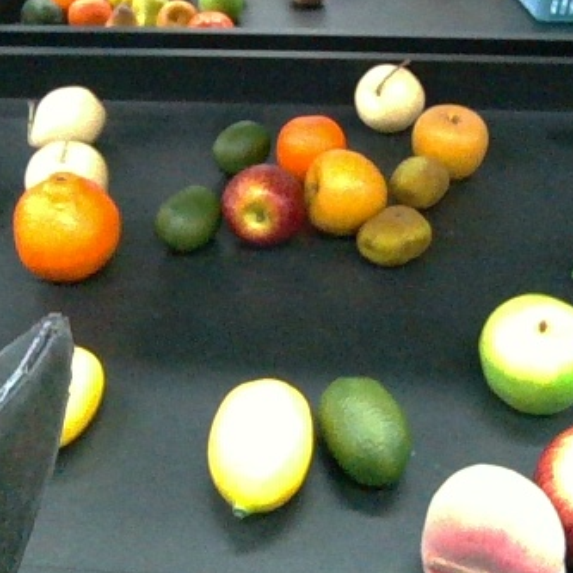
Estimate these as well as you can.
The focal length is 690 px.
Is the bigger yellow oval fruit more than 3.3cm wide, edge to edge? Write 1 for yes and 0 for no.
1
